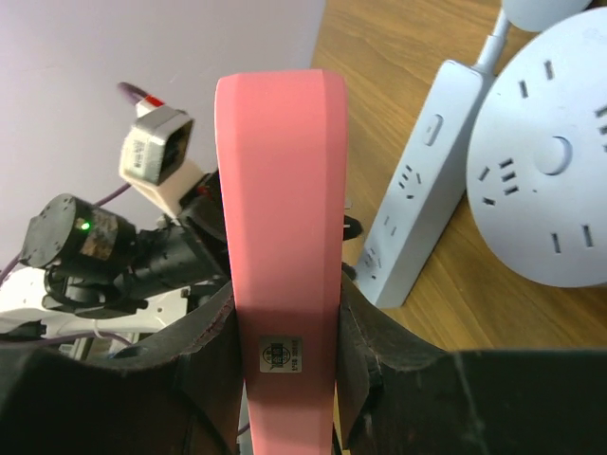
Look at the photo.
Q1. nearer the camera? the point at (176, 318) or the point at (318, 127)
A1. Should be the point at (318, 127).

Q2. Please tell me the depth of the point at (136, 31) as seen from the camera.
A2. The point at (136, 31) sits about 0.583 metres away.

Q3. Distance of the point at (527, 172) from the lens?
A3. 0.152 metres from the camera.

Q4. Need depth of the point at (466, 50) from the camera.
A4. Roughly 0.243 metres from the viewpoint.

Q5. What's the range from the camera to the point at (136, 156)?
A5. Around 0.241 metres.

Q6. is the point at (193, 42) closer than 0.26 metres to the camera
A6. Nope.

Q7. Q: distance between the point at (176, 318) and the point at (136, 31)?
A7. Straight line: 0.448 metres.

